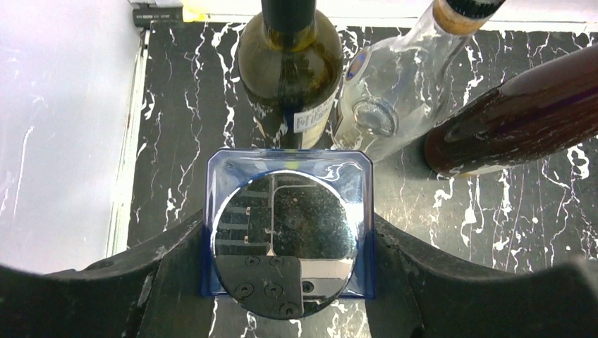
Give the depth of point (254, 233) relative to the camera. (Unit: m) I'd say 0.100 m.
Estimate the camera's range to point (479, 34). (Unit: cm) Somewhere near 41.0 cm.
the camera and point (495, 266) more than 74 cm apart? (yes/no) No.
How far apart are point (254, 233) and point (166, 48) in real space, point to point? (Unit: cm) ~39.5 cm
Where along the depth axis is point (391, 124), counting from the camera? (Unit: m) Roughly 0.254 m.
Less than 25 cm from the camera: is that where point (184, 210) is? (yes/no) No.
